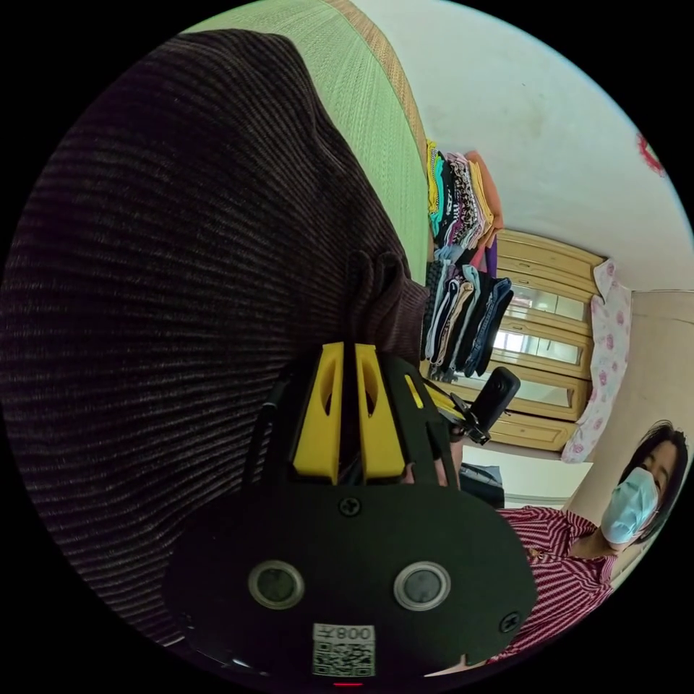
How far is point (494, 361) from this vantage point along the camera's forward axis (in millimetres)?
1405

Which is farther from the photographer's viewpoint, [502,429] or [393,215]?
[502,429]

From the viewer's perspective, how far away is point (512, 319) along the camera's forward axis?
1271 millimetres

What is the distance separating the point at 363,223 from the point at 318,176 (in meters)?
0.065

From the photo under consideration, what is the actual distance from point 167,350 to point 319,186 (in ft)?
0.408

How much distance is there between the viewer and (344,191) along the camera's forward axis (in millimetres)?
121

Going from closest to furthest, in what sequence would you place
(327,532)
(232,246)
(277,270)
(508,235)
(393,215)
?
(327,532) < (232,246) < (277,270) < (393,215) < (508,235)

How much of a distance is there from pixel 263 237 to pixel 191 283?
1.68 inches

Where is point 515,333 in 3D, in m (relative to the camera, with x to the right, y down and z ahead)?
(1.302, -0.159, 1.286)

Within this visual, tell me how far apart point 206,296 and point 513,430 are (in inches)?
81.73

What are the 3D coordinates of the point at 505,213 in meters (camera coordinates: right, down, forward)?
(1.071, -0.961, 0.944)

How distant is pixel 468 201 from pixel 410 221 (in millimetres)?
451

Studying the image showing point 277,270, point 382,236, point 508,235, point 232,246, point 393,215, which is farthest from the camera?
point 508,235

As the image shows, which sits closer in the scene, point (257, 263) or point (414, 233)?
point (257, 263)

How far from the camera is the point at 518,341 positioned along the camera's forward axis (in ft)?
4.219

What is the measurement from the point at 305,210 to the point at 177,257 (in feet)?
0.262

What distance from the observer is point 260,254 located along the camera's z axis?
87mm

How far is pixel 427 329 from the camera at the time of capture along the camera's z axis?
756mm

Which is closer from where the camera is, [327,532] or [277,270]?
[327,532]

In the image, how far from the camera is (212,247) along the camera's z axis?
0.209 ft

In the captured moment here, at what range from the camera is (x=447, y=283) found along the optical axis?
69.1 cm

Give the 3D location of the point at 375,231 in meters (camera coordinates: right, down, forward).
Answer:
(0.025, -0.116, 0.172)

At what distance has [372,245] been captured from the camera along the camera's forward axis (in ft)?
0.600
